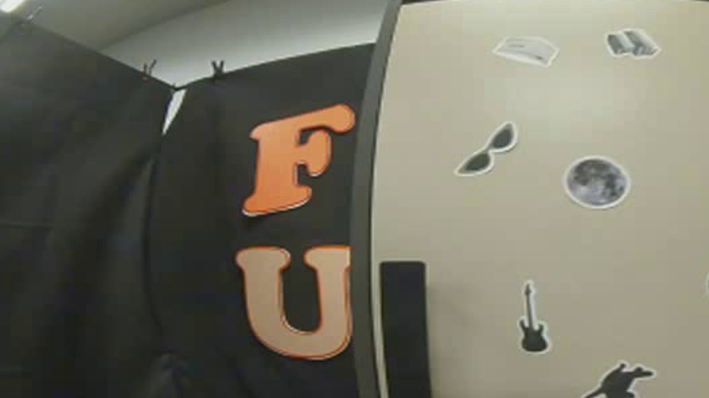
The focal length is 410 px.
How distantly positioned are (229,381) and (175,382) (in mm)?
203

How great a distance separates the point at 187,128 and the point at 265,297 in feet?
2.09

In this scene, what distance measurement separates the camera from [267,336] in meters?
1.03

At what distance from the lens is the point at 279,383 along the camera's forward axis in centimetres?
105.0

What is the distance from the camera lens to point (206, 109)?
1173 mm

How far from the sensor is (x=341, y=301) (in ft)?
3.26

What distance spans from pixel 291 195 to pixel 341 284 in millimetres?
302

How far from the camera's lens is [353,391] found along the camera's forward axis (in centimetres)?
97.0

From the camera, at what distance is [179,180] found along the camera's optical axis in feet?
3.71

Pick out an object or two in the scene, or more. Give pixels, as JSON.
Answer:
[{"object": "dark vertical handle", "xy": [405, 340]}]

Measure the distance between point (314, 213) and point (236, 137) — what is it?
378 millimetres

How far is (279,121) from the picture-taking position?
1129 mm

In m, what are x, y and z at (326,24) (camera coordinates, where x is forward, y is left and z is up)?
(1.274, 0.164, 0.684)

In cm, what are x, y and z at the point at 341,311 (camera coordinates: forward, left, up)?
(99.2, 4.3, -31.1)

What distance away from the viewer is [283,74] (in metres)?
1.18
